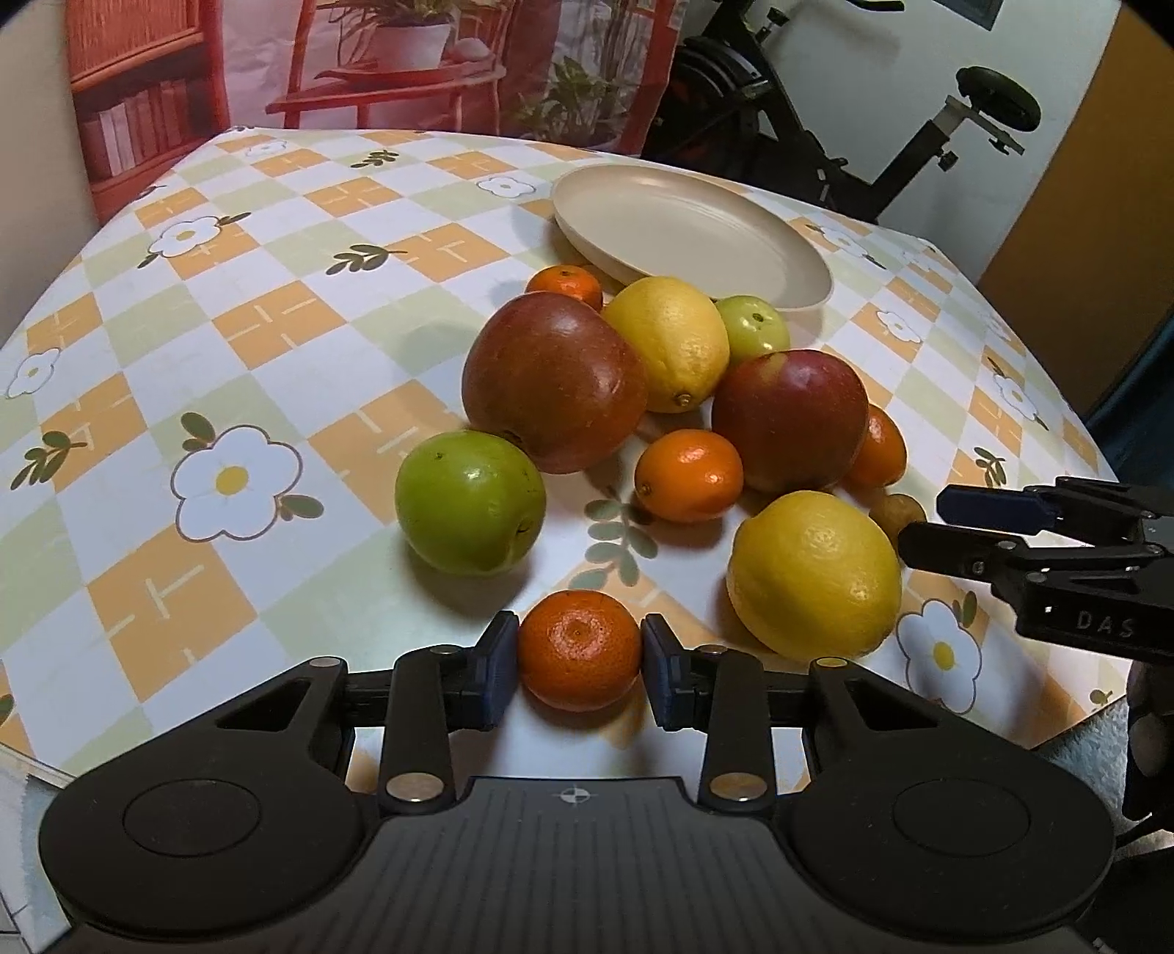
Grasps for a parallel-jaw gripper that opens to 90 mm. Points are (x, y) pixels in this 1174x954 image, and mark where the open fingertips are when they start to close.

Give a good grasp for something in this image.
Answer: [[368, 526], [571, 537]]

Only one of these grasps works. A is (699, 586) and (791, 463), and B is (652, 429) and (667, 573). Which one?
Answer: B

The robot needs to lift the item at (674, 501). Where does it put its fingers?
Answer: [[609, 456], [747, 545]]

